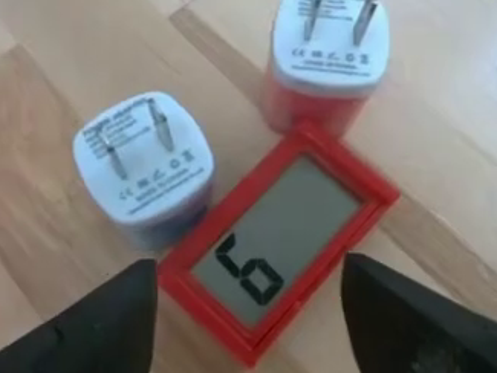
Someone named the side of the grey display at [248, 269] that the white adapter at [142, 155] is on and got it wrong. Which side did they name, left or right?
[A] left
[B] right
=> [B]
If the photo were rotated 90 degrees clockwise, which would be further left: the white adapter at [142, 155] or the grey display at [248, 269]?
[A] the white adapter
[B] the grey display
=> [B]
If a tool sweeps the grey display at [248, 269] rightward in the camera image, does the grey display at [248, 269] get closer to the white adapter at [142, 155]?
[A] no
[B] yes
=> [A]
